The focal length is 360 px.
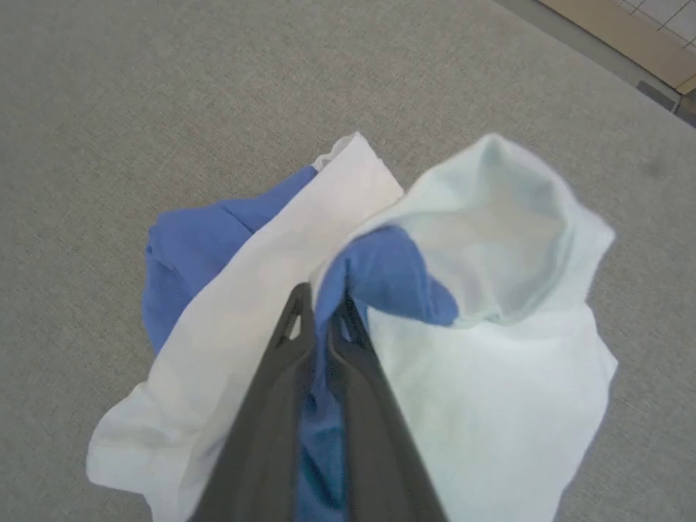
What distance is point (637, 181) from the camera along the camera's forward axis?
227mm

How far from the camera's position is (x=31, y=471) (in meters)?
0.165

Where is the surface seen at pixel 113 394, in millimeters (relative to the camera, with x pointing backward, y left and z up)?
(-173, 122, -70)

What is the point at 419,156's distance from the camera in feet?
0.694

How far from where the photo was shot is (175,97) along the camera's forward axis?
0.202m

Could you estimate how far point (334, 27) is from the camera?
0.226m

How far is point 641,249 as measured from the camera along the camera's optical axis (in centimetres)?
21.7

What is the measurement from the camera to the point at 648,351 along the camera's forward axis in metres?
0.203

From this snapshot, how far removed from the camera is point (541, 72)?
0.237 m

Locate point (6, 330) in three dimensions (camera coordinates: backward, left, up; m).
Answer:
(-0.174, 0.190, -0.039)

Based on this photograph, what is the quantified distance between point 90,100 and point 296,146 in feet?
0.432

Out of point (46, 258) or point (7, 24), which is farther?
point (7, 24)

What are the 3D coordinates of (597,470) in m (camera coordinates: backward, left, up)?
(-0.188, -0.124, -0.104)

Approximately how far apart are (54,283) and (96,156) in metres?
0.077

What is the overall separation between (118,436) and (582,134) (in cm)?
30.7

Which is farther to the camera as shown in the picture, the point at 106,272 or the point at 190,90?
the point at 190,90

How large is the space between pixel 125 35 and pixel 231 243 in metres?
0.164

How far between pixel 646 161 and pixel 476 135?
0.107 meters

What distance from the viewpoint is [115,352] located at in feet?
0.575

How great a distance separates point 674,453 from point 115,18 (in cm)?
41.0
